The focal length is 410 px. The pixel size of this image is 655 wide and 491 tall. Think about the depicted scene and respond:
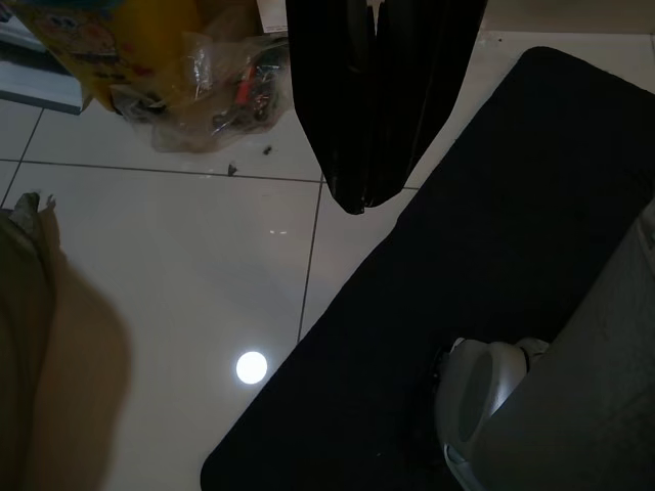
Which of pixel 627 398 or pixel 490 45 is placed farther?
pixel 490 45

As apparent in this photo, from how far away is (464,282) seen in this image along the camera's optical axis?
603 millimetres

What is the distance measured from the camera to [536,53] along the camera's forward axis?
742 millimetres

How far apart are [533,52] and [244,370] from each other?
75.5 centimetres

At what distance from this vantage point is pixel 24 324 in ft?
1.958

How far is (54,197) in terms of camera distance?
73.7 cm

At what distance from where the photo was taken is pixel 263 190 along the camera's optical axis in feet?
2.282

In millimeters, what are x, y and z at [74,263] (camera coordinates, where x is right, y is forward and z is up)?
(-434, 687, -17)

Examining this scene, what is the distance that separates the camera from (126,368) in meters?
0.618

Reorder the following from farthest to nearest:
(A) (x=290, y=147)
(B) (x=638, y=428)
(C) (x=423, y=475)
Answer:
(A) (x=290, y=147), (C) (x=423, y=475), (B) (x=638, y=428)

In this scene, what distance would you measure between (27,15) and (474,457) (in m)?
0.765

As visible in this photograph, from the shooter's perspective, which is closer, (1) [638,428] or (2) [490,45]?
(1) [638,428]

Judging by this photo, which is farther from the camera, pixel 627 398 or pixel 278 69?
pixel 278 69

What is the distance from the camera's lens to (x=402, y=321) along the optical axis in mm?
595

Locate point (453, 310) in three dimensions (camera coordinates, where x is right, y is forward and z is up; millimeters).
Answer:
(183, 591, -83)

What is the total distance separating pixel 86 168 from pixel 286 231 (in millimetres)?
411

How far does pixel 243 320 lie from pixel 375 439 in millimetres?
256

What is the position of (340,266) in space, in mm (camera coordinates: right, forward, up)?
(19, 635, -21)

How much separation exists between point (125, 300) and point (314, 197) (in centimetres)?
35.1

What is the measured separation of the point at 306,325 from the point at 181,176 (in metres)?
0.353

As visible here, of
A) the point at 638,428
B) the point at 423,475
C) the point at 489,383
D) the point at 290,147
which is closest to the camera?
the point at 638,428

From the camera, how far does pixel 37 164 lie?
76.5 centimetres

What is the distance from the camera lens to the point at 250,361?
60.0 centimetres
